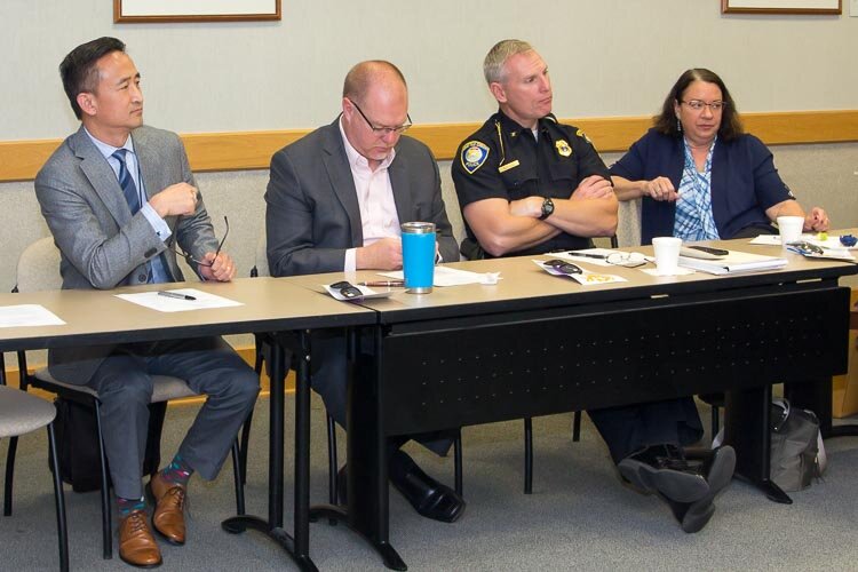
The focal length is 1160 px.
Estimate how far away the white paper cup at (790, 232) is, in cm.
352.1
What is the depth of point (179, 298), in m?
2.691
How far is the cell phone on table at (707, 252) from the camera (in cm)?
327.9
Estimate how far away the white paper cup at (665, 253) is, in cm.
306.2
